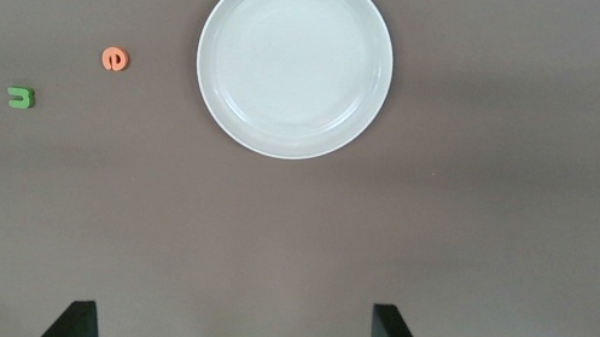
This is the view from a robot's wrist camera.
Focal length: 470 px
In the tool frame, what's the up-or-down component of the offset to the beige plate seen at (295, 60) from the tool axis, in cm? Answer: 10.9 centimeters up.
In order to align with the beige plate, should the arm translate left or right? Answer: Right.
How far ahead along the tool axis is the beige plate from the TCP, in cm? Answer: 34.3 centimeters.
